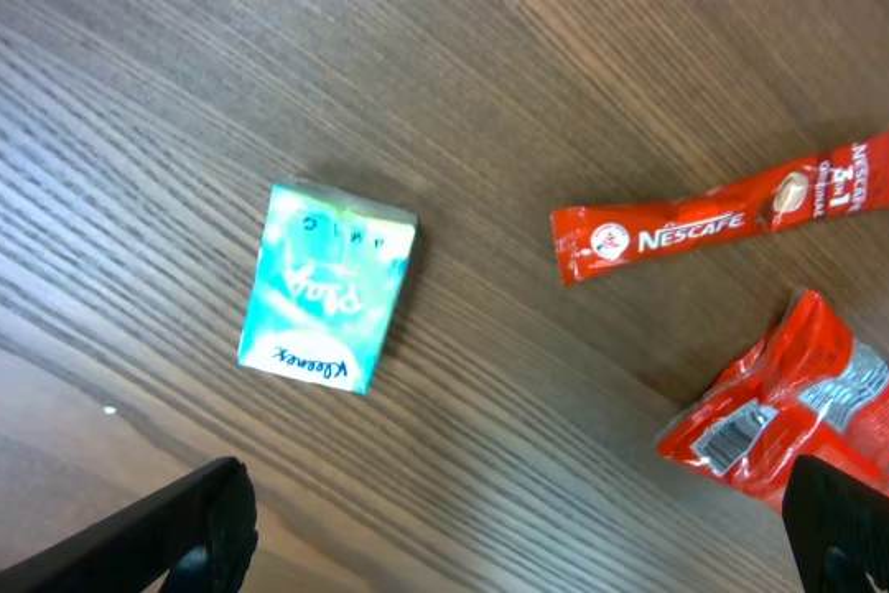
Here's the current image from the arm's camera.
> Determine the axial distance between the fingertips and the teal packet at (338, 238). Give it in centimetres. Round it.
11 centimetres
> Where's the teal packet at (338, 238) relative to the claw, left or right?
left
